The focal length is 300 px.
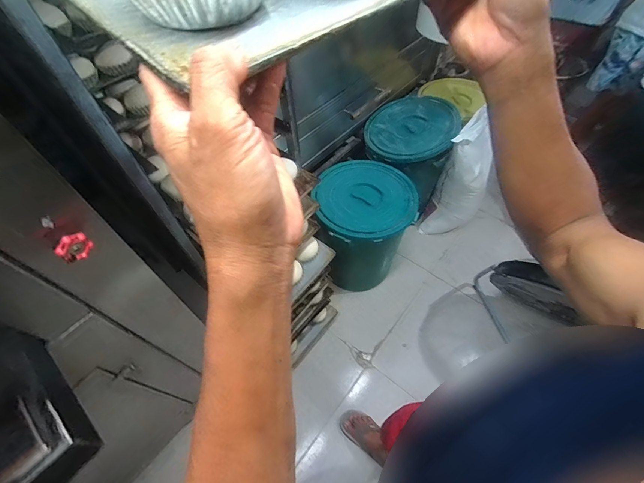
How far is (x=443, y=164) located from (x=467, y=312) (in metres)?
0.714

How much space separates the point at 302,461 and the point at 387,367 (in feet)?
1.630

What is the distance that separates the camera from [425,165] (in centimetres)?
138.4

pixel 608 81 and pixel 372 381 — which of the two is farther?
pixel 608 81

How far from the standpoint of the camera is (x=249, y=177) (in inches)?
5.50

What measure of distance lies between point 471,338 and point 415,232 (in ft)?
2.044

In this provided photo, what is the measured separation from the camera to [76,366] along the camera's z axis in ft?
2.243

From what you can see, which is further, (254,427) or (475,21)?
(475,21)

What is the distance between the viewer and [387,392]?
50.35 inches

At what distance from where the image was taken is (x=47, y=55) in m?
0.359

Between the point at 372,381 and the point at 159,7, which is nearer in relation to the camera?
the point at 159,7

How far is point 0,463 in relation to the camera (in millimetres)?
388

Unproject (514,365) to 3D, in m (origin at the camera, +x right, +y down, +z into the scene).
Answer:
(0.839, 0.540, 1.299)

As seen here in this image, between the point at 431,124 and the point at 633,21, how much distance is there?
1.020 metres

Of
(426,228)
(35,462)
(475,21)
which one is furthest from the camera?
(426,228)

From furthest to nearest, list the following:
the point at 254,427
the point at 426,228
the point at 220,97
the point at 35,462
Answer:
the point at 426,228 > the point at 35,462 > the point at 254,427 > the point at 220,97

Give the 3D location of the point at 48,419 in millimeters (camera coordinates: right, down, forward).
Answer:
(-386, 250, 421)

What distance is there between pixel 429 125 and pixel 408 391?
3.833 ft

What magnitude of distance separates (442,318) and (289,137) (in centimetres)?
115.3

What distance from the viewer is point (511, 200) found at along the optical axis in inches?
14.36

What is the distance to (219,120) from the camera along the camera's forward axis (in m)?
0.131

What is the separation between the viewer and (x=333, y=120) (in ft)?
4.503

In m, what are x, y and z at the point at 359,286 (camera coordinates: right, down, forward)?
(0.188, 0.225, 1.490)
